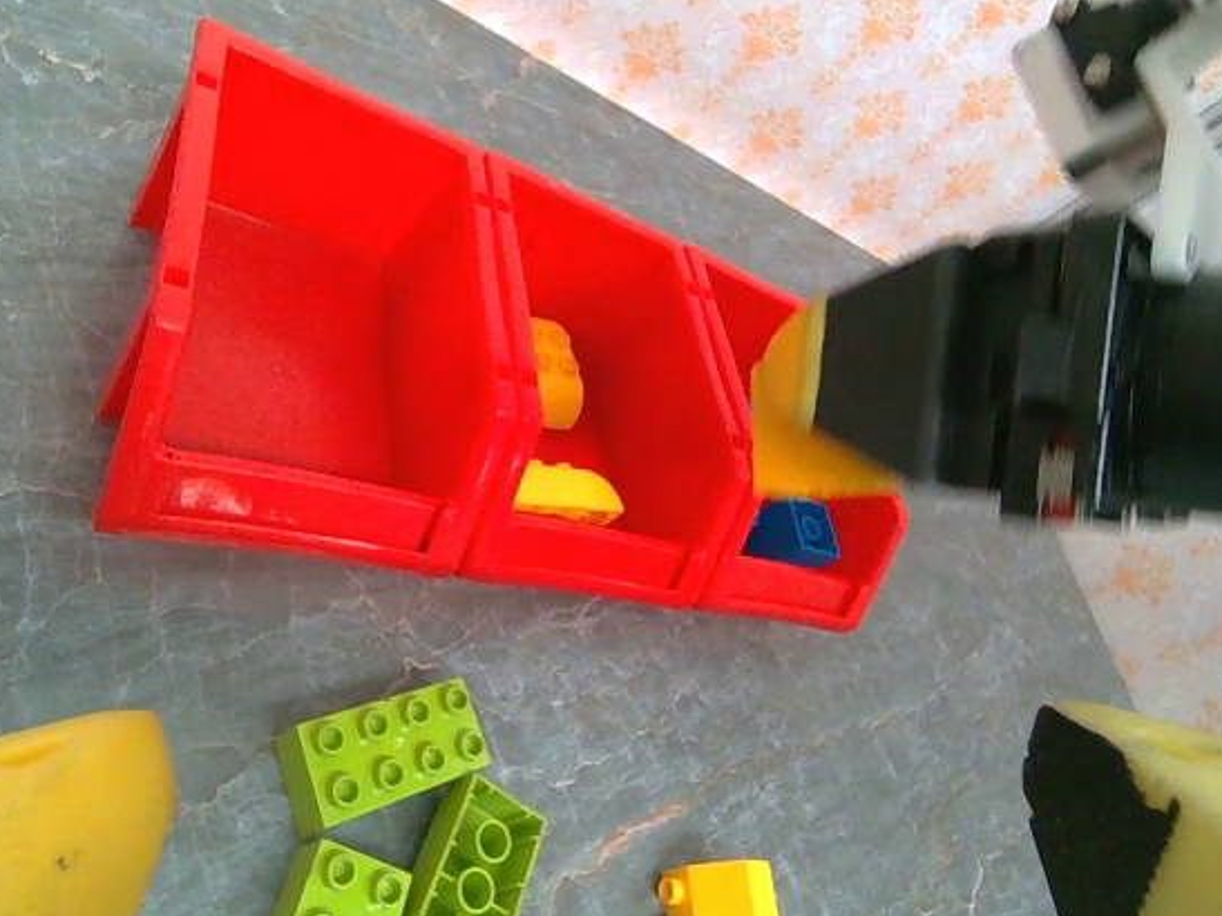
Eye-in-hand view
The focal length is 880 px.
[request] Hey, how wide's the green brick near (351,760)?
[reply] 3.1 cm
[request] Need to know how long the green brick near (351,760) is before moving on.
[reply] 6.6 cm
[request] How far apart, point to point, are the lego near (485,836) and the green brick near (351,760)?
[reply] 5.5 cm
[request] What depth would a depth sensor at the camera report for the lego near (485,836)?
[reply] 29.2 cm
